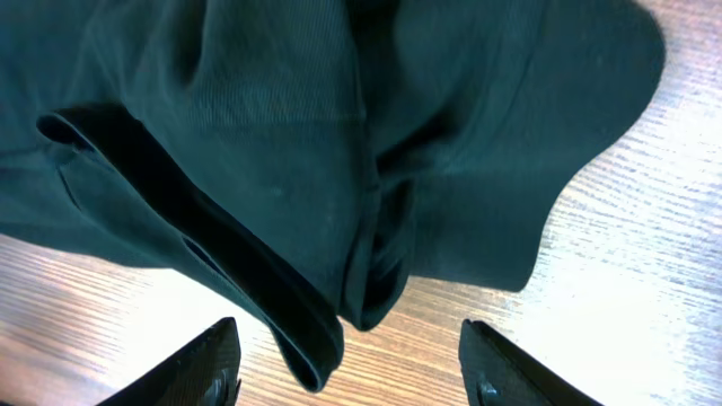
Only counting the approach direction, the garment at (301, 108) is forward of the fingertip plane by 1.4 inches.
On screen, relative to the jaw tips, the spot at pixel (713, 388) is lower.
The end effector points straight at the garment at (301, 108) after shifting 0.6 inches left and 2.0 inches up.
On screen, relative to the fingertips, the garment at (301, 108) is higher.
